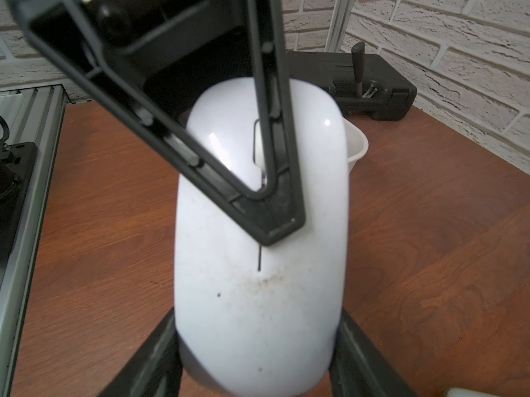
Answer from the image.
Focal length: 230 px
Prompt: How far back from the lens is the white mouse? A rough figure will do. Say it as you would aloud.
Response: Sixty-eight millimetres

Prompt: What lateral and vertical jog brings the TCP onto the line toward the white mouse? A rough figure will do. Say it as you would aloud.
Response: Left: zero millimetres and up: thirty millimetres

